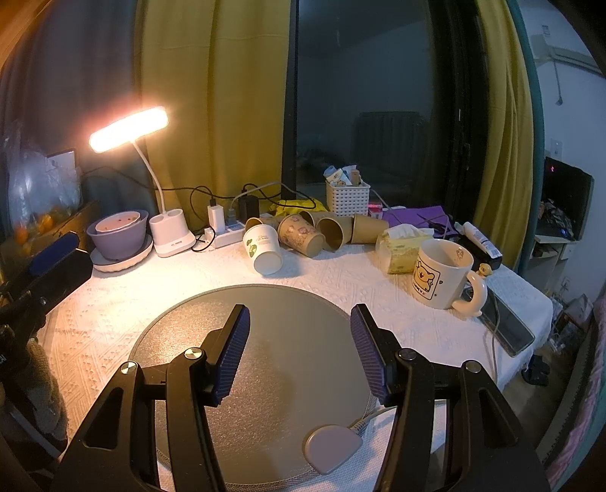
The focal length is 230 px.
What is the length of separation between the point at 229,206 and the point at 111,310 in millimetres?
369

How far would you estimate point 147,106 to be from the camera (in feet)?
1.133

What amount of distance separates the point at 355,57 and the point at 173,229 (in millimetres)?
861

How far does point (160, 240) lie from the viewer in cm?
48.4

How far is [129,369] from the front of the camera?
2.36 inches

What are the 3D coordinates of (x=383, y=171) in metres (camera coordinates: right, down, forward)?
(0.353, -0.332, 0.926)

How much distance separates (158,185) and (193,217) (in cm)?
13.2

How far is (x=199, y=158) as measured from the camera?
0.502 metres

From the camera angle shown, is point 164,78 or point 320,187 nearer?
point 164,78

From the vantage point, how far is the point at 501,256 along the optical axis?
38.2 cm

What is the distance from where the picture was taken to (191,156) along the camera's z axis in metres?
0.487

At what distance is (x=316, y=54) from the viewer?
0.584 metres

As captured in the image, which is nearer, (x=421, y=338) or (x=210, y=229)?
(x=421, y=338)

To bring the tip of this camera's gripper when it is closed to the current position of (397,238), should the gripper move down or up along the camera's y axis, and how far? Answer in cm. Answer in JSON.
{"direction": "up", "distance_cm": 5.4}

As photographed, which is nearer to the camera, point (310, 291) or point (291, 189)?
point (310, 291)

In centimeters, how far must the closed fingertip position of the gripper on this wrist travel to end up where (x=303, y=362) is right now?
15.5

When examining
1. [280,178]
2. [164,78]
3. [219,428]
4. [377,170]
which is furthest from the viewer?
[377,170]

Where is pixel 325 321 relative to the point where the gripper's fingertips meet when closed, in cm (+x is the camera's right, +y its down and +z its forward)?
(3.3, 6.5, 18.4)

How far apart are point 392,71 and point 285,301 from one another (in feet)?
3.311

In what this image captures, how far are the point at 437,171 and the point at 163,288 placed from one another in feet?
3.945

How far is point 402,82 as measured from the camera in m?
0.770

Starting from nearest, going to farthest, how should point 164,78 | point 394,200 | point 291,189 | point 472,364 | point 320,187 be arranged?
1. point 472,364
2. point 164,78
3. point 291,189
4. point 320,187
5. point 394,200

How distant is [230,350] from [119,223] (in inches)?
22.37

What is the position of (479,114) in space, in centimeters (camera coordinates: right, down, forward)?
(79.2, -59.2, 67.8)

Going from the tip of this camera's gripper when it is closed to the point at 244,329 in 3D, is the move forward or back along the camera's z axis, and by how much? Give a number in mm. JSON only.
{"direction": "back", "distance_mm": 20}

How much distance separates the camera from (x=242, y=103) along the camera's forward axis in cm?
43.9

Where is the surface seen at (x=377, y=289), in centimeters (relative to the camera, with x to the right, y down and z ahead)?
(13.0, 7.1, 38.0)
